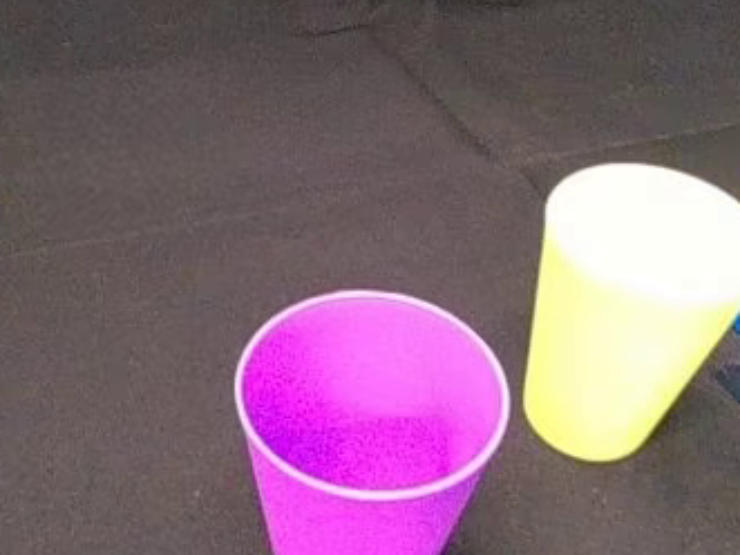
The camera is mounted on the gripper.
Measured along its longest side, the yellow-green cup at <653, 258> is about 3.6 in.
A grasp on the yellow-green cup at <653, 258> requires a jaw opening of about 2.2 in.
